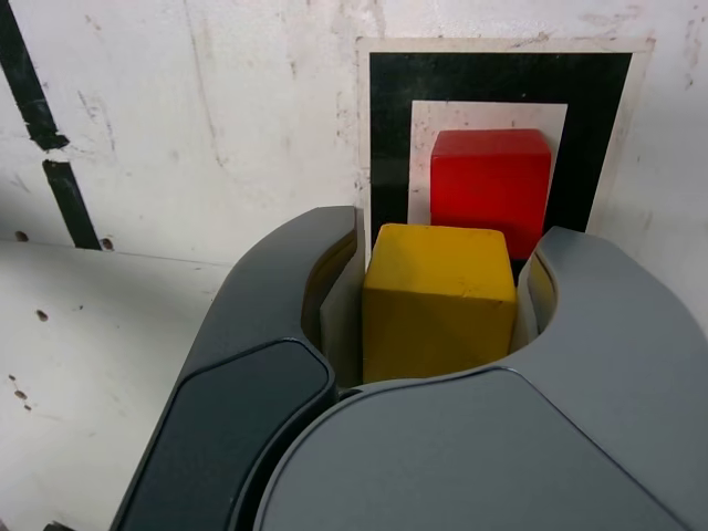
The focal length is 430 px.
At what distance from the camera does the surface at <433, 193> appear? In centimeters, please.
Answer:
15.5cm
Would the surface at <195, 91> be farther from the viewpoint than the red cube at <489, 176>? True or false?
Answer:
true
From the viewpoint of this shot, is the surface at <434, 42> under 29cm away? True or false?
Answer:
true
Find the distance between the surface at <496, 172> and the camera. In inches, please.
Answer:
5.8in
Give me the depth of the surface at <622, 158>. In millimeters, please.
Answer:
172mm
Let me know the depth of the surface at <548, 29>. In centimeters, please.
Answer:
15.7cm
